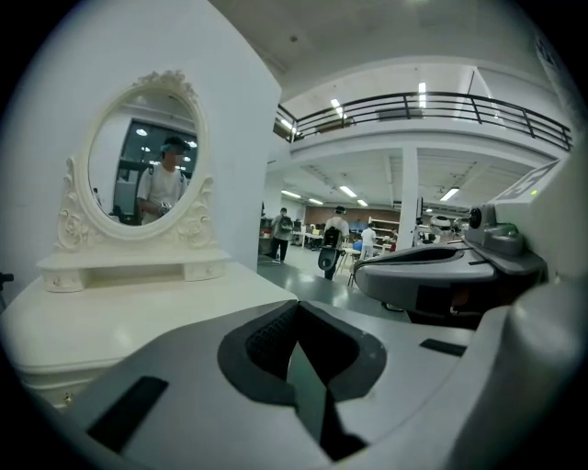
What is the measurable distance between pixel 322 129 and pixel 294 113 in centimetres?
105.8

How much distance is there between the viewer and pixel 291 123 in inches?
115.66

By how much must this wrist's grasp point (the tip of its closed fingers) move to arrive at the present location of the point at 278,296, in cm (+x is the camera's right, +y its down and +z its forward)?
(-6.8, 16.8, 34.8)

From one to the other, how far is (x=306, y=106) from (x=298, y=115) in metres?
0.314

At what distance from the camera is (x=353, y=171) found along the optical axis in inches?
132.27

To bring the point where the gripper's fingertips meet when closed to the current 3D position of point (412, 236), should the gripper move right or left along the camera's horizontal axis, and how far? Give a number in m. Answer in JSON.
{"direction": "right", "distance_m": 1.632}

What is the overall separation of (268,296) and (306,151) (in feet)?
10.239

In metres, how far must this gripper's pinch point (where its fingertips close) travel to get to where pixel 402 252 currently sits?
0.106

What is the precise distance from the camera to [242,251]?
77.8 centimetres

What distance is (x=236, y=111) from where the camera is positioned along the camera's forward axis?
56.9cm

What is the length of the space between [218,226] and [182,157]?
355 millimetres

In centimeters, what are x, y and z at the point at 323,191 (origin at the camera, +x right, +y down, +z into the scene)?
(96.1, -144.9, 461.9)

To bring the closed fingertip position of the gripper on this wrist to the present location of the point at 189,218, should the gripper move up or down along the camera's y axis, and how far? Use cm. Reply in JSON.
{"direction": "up", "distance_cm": 11.3}

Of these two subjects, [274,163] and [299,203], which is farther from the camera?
[299,203]

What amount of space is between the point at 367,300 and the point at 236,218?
2.095m

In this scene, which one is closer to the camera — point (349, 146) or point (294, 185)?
point (349, 146)

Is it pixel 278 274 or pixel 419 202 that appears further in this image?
pixel 278 274

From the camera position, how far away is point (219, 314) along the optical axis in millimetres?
307

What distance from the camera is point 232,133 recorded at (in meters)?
0.593

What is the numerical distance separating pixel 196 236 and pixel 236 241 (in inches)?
9.40

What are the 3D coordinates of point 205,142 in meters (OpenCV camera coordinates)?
(-0.398, -0.398, 0.478)

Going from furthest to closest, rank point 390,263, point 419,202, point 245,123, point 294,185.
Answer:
point 294,185 > point 419,202 > point 245,123 > point 390,263

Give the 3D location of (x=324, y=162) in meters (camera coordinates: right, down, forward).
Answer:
(0.674, -1.654, 3.007)

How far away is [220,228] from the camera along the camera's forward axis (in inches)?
25.19

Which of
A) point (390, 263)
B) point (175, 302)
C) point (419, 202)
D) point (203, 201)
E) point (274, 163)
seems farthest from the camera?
point (274, 163)

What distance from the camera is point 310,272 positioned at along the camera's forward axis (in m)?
3.063

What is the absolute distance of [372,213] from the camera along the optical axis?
16.076 feet
